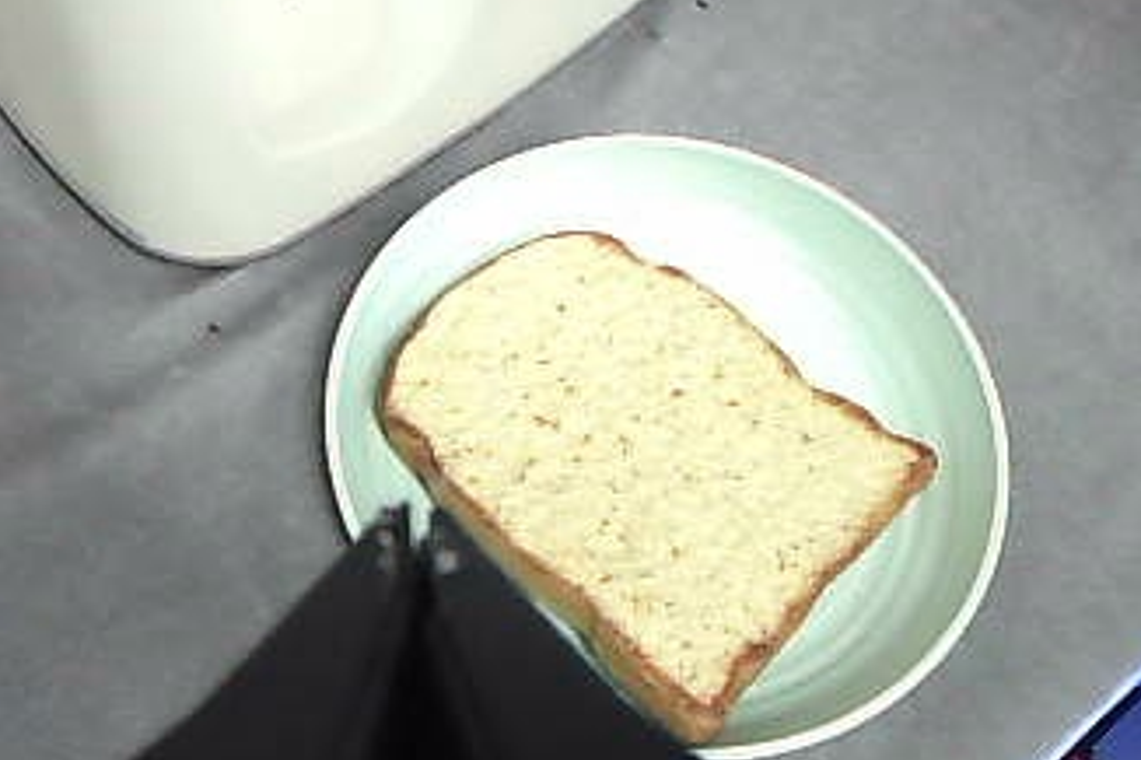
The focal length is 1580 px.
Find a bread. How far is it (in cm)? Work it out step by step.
Position in the image: (579, 397)
Edge pixels: (448, 291), (814, 601)
Size in the image = sqrt((814 - 448)^2 + (601 - 291)^2) = 480 px
Physical size: about 14.2 cm
Depth = focal length * physical size / size in the image = 1580 * 14.2 / 480 = 46.7 cm
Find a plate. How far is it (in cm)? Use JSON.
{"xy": [764, 236], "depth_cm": 52.8}
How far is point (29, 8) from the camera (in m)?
0.431
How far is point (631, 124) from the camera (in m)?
0.558
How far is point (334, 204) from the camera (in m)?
0.514
